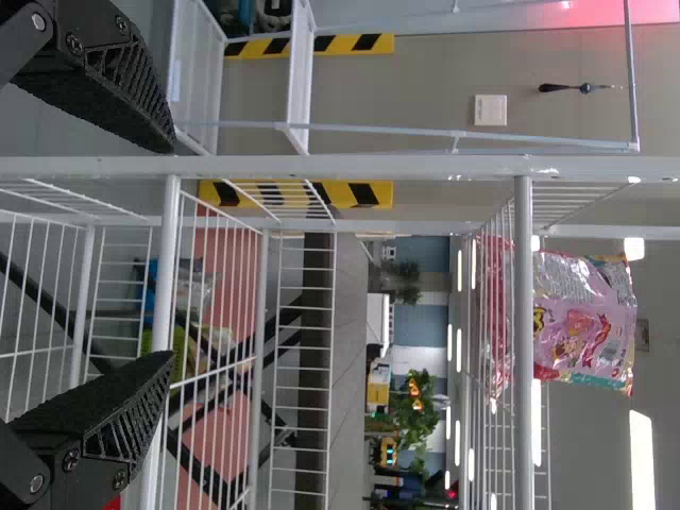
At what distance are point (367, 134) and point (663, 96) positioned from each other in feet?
3.541

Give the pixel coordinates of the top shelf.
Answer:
(524, 287)

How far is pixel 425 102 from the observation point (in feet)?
5.335

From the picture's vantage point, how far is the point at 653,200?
1.478 meters

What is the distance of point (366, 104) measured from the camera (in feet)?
5.453

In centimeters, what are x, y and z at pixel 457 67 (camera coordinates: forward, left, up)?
(162.5, -46.3, 71.9)

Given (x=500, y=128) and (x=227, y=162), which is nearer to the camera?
(x=227, y=162)

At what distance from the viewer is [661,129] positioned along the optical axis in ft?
4.868

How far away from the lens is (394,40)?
167.4 centimetres

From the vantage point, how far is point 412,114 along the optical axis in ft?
5.341

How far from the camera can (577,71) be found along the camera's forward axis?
1.558 m

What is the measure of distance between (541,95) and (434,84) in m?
0.403

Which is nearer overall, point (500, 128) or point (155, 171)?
point (155, 171)

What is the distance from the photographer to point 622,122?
1.509m

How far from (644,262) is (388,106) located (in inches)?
64.88

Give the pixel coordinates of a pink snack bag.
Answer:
[584,329]

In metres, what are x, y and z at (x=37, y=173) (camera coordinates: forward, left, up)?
(0.340, 0.248, 0.064)

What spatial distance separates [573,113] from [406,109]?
2.020 ft
